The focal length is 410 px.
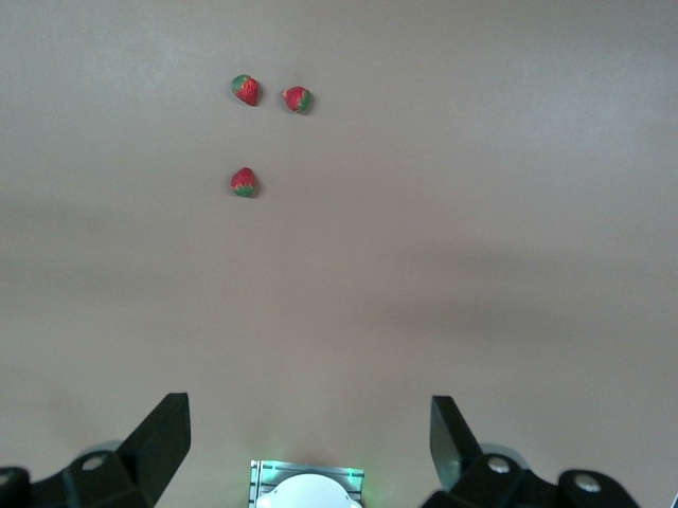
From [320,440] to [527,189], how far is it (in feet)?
1.702

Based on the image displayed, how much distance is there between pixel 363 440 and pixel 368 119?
20.47 inches

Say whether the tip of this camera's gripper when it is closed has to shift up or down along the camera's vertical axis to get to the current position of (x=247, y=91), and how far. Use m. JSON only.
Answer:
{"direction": "up", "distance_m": 0.267}

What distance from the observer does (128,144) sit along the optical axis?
551mm

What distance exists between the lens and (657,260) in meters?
0.613

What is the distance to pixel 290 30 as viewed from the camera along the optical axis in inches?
20.32

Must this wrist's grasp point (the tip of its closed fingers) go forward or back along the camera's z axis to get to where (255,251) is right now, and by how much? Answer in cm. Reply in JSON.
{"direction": "forward", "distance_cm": 43.3}

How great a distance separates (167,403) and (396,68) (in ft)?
1.666

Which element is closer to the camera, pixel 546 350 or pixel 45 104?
pixel 45 104

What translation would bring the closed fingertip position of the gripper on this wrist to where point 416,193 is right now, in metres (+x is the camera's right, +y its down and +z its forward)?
(0.117, -0.148, 0.414)

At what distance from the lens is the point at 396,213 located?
0.585 metres

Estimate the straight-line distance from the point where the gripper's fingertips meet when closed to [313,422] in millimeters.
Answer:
565

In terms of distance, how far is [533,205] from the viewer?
0.586 meters

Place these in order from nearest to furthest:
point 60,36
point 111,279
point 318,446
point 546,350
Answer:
point 60,36 → point 111,279 → point 546,350 → point 318,446

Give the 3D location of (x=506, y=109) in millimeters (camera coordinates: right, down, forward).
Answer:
(222, -197, 548)

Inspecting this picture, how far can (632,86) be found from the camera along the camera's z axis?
1.779ft

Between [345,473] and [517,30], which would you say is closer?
[517,30]

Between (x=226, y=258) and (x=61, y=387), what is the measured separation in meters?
0.355

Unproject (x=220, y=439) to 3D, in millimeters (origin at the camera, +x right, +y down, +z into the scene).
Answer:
(-204, 311, 688)

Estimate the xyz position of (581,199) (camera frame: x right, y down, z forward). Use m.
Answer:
(0.344, -0.081, 0.584)

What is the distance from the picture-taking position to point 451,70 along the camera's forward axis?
53.3 cm

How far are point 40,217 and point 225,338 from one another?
31.2 centimetres

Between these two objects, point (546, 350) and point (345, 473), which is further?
point (345, 473)

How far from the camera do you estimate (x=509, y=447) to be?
0.705m

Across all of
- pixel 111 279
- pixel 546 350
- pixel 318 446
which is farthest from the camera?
pixel 318 446

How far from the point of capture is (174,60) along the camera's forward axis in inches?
20.60

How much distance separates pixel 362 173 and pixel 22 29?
0.463m
